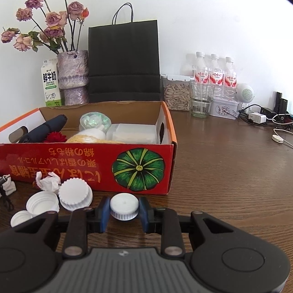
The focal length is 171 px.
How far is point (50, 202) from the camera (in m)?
0.184
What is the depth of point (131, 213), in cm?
13.0
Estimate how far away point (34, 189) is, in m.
0.227
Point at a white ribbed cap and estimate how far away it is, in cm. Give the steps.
Pixel: (124, 207)
Edges: (124, 192), (124, 221)
Size in pixels = 221 - 192 = 29 px
Actual size ≈ 2.4 cm
Depth = focal length × actual size / size in pixels = 171 × 2.4 / 29 = 14.2 cm
